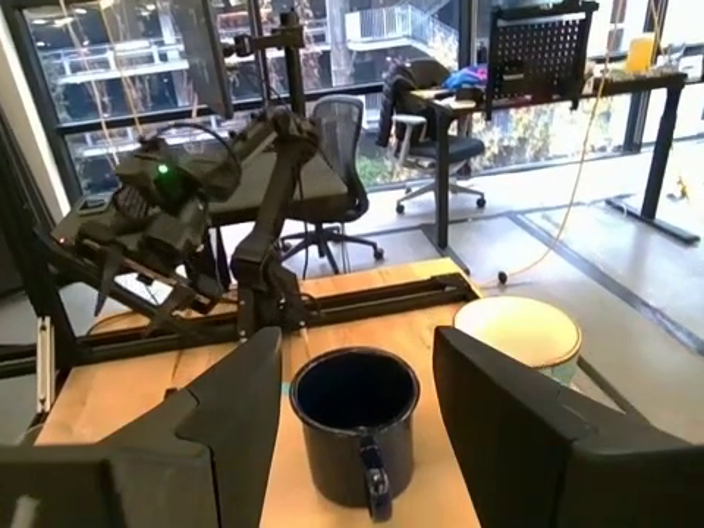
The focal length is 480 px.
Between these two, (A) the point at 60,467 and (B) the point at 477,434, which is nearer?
(A) the point at 60,467

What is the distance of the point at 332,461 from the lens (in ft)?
1.164

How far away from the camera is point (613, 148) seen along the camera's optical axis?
14.579 feet

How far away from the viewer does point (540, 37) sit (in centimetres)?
234.4

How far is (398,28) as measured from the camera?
3.715 m

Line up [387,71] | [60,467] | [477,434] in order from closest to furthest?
[60,467] → [477,434] → [387,71]

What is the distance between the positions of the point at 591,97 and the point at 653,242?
113.6 cm

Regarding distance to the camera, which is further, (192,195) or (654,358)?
(654,358)

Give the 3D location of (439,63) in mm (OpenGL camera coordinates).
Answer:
(634, 1472, -3532)

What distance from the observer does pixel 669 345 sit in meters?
2.236

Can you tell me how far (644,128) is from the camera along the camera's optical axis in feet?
14.246

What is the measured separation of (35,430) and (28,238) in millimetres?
294

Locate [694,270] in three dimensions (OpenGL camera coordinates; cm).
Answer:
(194.0, -3.7, -282.5)

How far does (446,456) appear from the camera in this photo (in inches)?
16.56

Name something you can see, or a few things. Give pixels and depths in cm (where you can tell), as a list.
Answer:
- white mug (518,335): 37.3 cm
- black mug (354,418)

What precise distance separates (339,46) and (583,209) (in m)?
2.266

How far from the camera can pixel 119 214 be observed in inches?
22.31

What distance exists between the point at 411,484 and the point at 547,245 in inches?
122.78
